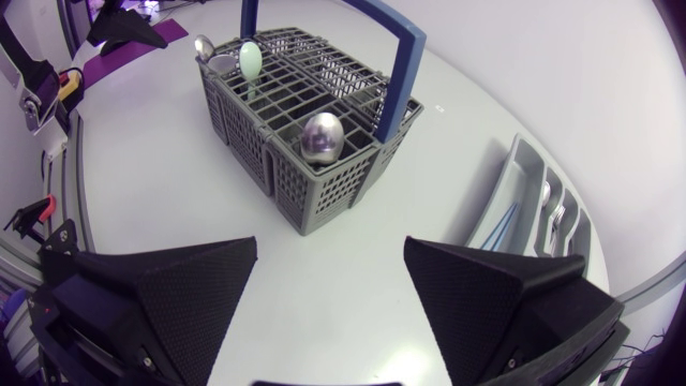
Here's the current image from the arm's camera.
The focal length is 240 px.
What's the depth of the silver spoon in this frame? Tell me briefly.
Looks like 0.150 m.

What gripper opening do I need for the silver spoon? Tell me briefly.
Around 0.028 m, I'd say.

